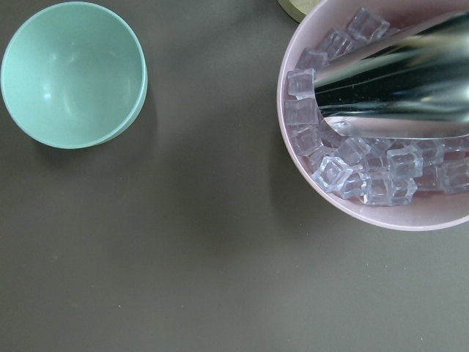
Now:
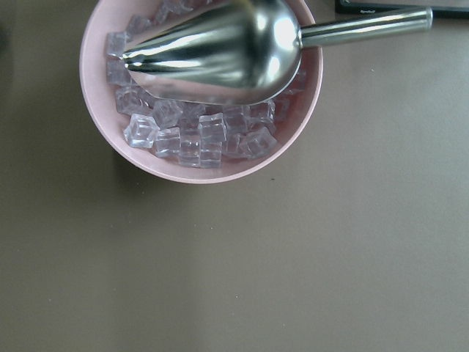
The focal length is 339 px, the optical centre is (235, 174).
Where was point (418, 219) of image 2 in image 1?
out of view
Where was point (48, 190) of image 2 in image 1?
[207, 239]
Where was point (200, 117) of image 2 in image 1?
[388, 152]
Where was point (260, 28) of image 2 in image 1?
out of view
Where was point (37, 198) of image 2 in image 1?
[196, 249]
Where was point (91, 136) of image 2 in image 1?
[245, 179]
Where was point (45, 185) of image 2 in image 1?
[203, 235]
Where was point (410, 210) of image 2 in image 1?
out of view
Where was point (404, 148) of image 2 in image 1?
out of view
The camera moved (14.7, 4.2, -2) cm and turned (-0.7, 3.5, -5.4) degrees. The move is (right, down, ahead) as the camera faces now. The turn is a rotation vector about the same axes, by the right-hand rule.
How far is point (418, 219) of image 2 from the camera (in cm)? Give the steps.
Same point in image 1: out of view, so can't triangulate
Depth by eye ≈ 37.2 cm
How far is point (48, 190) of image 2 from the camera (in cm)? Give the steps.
Same point in image 1: (207, 239)
Lens distortion: small
With the camera's turn undone = (207, 239) rotated by (0.7, -3.5, 5.4) degrees = (180, 231)
Parallax in x = 180 - 48 = 132 px
Pixels from centre = 180 - 235 = -55 px
Depth = (focal length × move right - pixels from centre × move ahead) / parallax = (339 × 14.7 - (-55) × (-2)) / 132 = (4983.3 - 110) / 132 = 4873.3 / 132 = 36.9 cm
